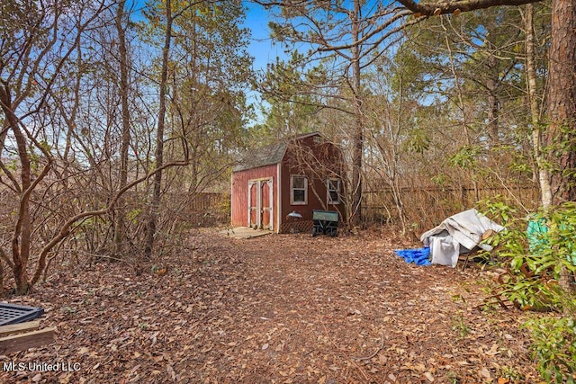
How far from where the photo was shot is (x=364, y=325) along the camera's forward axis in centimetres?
313

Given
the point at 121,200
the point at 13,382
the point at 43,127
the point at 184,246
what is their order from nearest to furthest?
the point at 13,382
the point at 43,127
the point at 121,200
the point at 184,246

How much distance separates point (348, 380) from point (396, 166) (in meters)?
6.53

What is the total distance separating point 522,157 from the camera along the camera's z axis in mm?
3072

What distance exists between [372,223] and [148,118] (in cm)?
786

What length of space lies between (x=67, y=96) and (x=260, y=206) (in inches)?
320

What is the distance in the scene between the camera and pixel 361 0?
13.8ft

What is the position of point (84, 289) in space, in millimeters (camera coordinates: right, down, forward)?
(-2979, 1421, 4055)

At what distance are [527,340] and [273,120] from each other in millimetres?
14824

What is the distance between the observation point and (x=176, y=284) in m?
4.47

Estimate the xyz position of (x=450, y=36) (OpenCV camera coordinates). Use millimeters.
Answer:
(3982, -3817, 6801)

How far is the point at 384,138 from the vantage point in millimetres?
7887

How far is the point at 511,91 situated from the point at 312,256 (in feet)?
22.2

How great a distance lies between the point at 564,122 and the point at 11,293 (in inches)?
267

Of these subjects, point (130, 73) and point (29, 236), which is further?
point (130, 73)

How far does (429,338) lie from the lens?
2795 millimetres

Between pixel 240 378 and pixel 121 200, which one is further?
pixel 121 200

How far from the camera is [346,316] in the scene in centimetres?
340

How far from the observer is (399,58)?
7.76 meters

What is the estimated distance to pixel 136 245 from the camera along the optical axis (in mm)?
5066

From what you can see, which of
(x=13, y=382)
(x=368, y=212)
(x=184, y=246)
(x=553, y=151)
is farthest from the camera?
(x=368, y=212)

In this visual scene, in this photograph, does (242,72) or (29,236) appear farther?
(242,72)

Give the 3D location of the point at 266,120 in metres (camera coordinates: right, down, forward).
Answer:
(-1.26, -4.28, 16.48)
